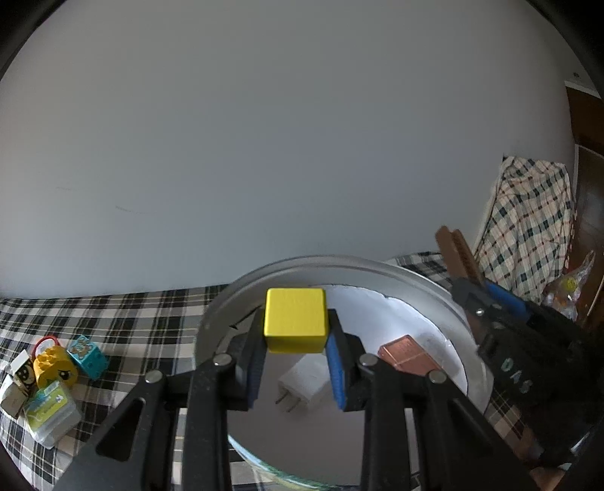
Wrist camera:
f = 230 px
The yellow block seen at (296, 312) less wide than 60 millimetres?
Yes.

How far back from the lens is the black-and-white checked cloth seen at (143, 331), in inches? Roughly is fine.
Close to 9 inches.

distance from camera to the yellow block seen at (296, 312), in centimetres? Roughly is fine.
Roughly 10 centimetres from the viewpoint.

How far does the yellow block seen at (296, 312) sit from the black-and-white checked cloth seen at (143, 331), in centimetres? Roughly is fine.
The distance is about 25 centimetres.

